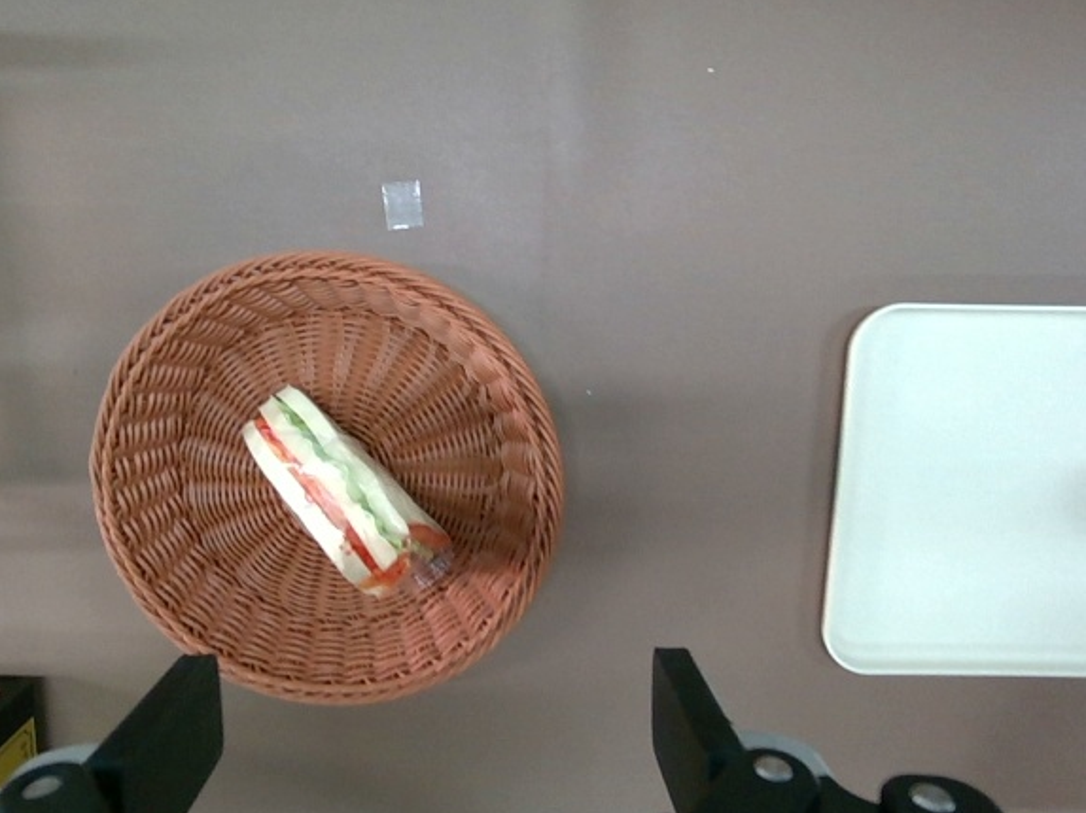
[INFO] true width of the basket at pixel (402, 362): 29.4 centimeters
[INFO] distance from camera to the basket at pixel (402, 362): 48.9 centimeters
